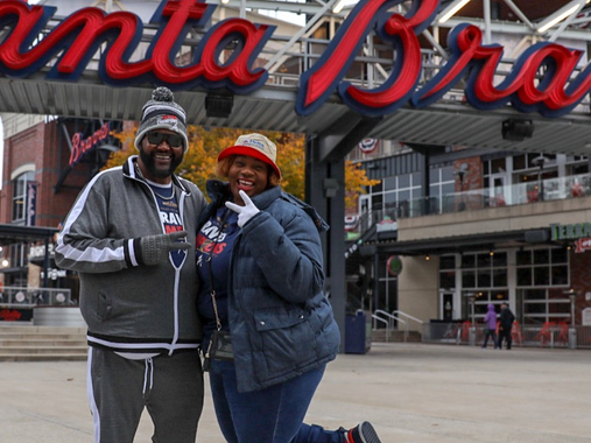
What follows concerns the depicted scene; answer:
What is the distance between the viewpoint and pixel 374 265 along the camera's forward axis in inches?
1613

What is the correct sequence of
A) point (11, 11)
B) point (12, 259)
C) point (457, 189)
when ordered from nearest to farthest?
point (11, 11) → point (457, 189) → point (12, 259)

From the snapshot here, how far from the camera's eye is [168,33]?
52.2 ft

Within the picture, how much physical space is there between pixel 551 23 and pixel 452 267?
19.4 meters

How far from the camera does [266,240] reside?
297cm

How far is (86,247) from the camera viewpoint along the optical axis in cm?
313

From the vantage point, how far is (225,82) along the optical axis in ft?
53.0

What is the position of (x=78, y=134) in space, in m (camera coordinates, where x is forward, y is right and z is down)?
(42.89, -11.55, -4.65)

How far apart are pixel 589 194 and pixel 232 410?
3152 cm

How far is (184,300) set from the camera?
3274 millimetres

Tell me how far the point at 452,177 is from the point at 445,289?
19.5 ft

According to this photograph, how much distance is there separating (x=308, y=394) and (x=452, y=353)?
20841 mm

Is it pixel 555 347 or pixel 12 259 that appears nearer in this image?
pixel 555 347

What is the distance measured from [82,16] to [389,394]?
950cm

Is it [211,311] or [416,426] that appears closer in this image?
[211,311]

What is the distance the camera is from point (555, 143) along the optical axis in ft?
69.2

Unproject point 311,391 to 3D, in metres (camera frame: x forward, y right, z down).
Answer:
(3.17, 0.06, 0.65)

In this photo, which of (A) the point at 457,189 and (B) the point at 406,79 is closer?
(B) the point at 406,79

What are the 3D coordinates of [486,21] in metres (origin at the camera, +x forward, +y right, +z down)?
(18.96, 4.19, -4.43)

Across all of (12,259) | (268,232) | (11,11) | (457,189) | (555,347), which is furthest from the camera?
(12,259)

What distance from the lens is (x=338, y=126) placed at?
1894cm

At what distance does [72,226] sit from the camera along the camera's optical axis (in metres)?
3.19

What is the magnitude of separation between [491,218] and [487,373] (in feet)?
70.3
